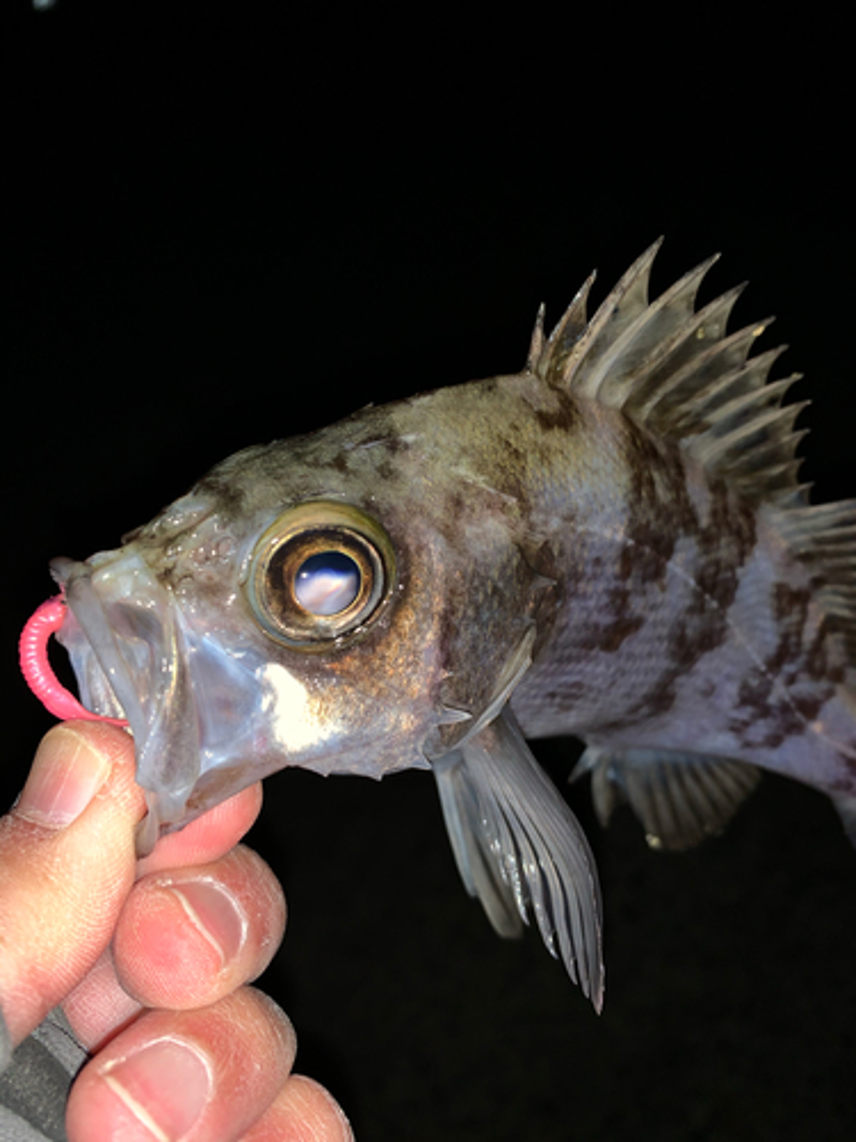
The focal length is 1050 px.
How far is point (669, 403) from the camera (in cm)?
18.3
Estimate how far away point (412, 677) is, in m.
0.14
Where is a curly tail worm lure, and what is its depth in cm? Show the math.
Pixel: (44, 670)
Edges: (33, 613), (71, 716)
Apparent size = √((71 - 33)² + (716 - 613)²) = 110 px
Actual size ≈ 1.4 cm
Depth = focal length · actual size / apparent size = 1050 · 1.4 / 110 = 13.4 cm
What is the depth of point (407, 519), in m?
0.14
